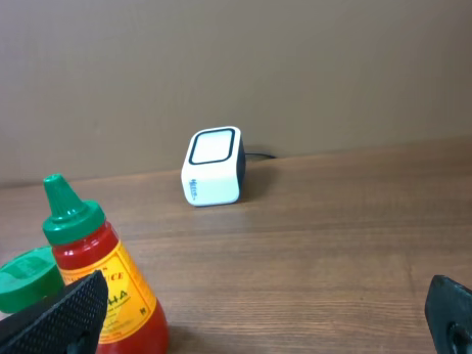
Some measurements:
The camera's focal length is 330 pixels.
Query: the green-lidded jar at x=28, y=280 less than 0.6 m from the end effector fingertips
a. No b. Yes
Result: b
